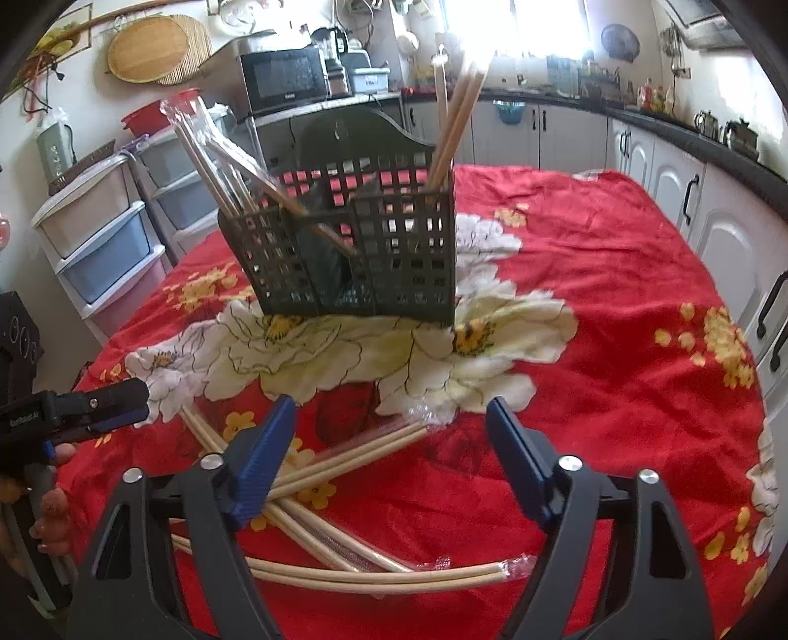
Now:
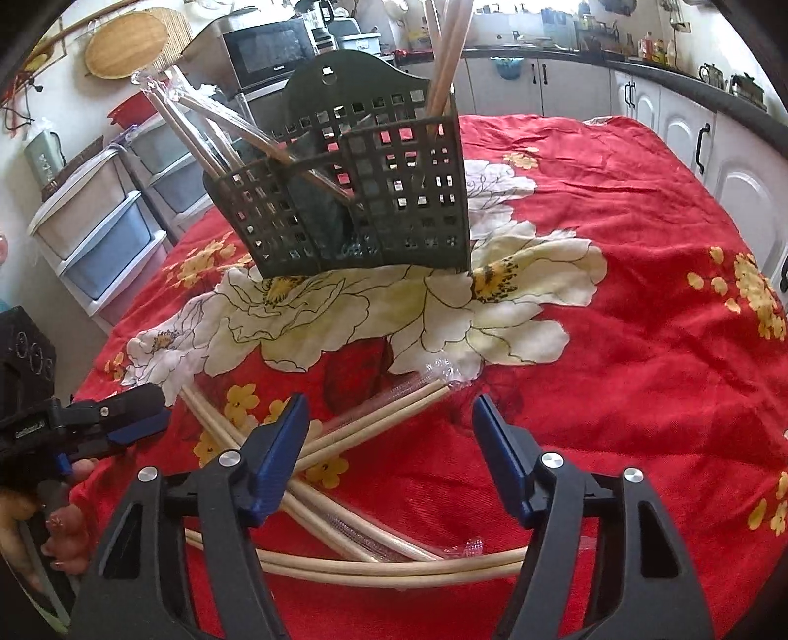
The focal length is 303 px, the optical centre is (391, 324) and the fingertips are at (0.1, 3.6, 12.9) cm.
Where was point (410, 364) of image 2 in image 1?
[395, 407]
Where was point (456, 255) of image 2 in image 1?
[442, 311]
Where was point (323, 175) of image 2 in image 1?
[329, 228]
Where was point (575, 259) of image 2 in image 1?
[549, 319]
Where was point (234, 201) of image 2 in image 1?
[244, 241]
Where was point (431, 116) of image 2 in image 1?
[430, 189]
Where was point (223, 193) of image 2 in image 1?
[235, 232]
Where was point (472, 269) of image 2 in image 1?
[454, 324]
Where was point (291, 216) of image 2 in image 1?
[296, 262]
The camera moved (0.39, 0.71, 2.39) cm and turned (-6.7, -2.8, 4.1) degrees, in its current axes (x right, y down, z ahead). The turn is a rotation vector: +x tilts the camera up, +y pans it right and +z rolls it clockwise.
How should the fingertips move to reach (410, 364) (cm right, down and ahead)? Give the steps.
Same point in image 1: (395, 407)
Lens distortion: small
Without the rotation = (395, 407) rotated by (6.7, 2.8, -4.1) degrees = (414, 369)
Disparity in y = 369 - 364 = 5 px, too small to triangulate
Estimated depth ~ 15.9 cm
Right of the camera = (x - centre x) * depth / focal length = (410 - 391) * 15.9 / 303 = 1.0 cm
Down from the camera = (y - centre y) * depth / focal length = (364 - 324) * 15.9 / 303 = 2.1 cm
Offset = (right, down, depth) - fingertips = (1.0, 2.1, 15.9) - (0.1, 3.6, 12.9) = (0.9, -1.5, 3.0) cm
Would closing now pinch that exact spot? no
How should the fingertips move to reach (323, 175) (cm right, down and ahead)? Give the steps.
Same point in image 1: (329, 228)
Lens distortion: too large to triangulate
Estimated depth ~ 16.8 cm
Right of the camera ~ -4.2 cm
Down from the camera ~ -9.2 cm
Offset = (right, down, depth) - fingertips = (-4.2, -9.2, 16.8) - (0.1, 3.6, 12.9) = (-4.3, -12.8, 3.9) cm
Would closing now pinch that exact spot? no
